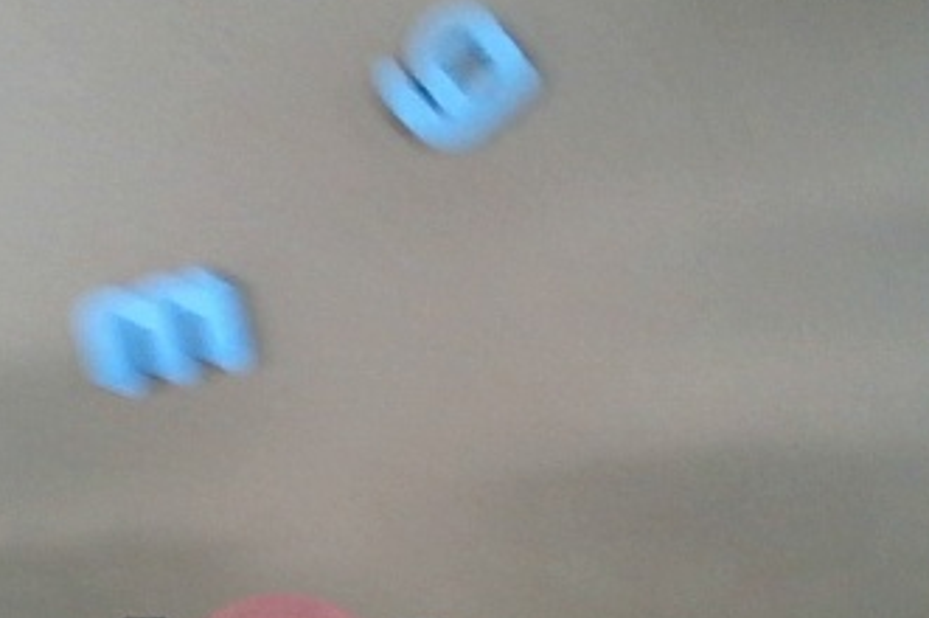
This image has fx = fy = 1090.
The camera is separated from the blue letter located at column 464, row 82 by 26.1 centimetres.
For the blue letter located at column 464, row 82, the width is 3.1 centimetres.
